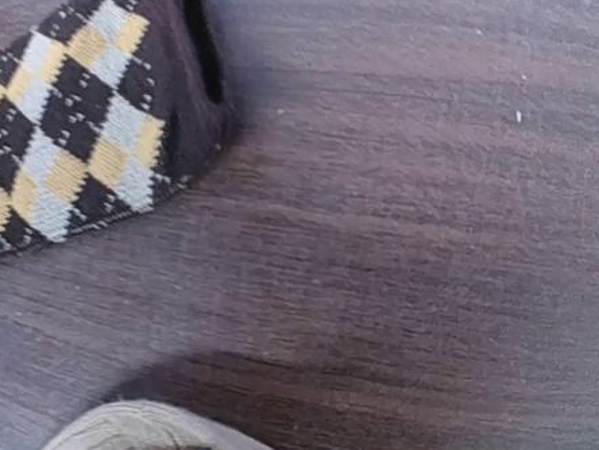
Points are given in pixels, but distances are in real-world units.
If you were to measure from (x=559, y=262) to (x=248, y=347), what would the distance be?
3.34 inches

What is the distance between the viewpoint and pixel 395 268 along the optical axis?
0.112 meters

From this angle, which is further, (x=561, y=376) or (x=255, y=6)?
(x=255, y=6)

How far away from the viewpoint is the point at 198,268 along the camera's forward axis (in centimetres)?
11.6

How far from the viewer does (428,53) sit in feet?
0.401

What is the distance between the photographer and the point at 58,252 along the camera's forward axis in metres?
0.120

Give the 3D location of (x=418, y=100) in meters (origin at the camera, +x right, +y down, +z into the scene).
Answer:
(0.033, -0.034, 0.120)

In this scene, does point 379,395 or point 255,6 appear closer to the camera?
point 379,395

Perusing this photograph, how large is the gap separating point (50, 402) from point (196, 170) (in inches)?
3.14

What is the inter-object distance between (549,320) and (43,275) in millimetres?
142

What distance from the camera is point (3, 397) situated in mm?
113

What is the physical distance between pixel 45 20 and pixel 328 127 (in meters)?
0.102

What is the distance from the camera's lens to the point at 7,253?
11.6 cm

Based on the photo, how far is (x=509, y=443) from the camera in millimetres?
102

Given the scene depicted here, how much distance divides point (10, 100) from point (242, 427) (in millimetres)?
121

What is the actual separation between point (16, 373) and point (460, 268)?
130 mm

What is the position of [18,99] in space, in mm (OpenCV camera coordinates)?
(-88, -40, 122)

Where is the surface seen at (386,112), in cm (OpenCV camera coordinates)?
(2.4, -3.0, 12.0)

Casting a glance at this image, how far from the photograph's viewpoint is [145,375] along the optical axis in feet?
0.368

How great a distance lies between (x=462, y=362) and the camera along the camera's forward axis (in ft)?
0.351
